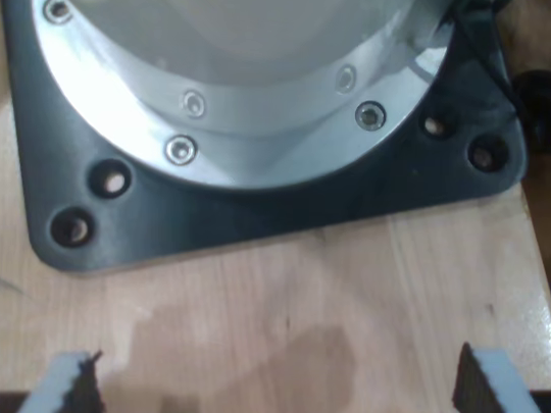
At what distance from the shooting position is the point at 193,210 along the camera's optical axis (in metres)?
0.17

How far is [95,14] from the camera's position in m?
0.09

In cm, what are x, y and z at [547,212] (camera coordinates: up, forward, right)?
(-0.9, 93.1, 40.9)

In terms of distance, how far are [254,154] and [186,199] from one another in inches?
1.22

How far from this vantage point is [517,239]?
0.612ft

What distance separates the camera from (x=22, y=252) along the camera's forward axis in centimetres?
18.6

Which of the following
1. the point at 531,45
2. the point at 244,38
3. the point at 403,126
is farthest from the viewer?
the point at 531,45

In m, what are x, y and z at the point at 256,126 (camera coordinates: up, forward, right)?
(0.017, 0.130, -0.004)

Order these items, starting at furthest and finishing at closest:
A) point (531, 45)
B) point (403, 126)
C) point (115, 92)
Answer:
point (531, 45) > point (403, 126) > point (115, 92)

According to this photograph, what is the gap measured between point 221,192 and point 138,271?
0.04 meters

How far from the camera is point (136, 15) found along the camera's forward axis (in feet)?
0.28

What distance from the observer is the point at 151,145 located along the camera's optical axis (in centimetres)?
17.0

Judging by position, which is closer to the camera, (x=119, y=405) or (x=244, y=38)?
(x=244, y=38)

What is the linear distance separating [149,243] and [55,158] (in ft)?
0.12

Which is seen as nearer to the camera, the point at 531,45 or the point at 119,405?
the point at 119,405

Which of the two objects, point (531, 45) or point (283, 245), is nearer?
point (283, 245)

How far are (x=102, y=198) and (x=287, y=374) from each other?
7.5 centimetres

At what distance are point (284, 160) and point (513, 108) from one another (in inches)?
3.09

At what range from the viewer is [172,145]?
0.543 ft

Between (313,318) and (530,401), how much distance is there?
0.09 m

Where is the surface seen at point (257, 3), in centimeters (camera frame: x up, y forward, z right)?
(2.6, 8.0, -0.2)

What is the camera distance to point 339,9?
87 mm

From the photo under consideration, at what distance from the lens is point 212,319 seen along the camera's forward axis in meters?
0.18
